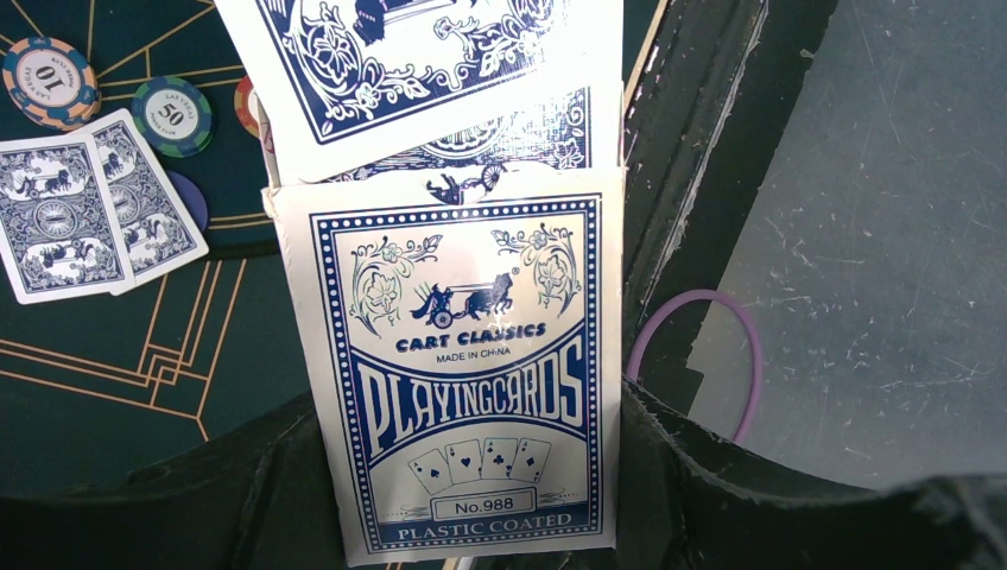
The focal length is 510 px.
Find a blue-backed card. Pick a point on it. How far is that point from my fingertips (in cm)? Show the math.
Where the fingertips would meet: at (484, 373), depth ≈ 14.8 cm
Blue-backed card: at (61, 244), depth ≈ 28.5 cm
Ahead = object depth - fingertip depth = 28.5 - 14.8 = 13.7 cm
Right of the fingertips ≈ -24.7 cm
Down from the fingertips ≈ -5.0 cm
Straight-line distance = sqrt(ahead^2 + right^2 + down^2) = sqrt(13.7^2 + (-24.7)^2 + (-5.0)^2) = 28.7 cm
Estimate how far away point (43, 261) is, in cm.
28.5
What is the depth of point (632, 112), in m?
0.340
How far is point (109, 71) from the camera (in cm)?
27.7
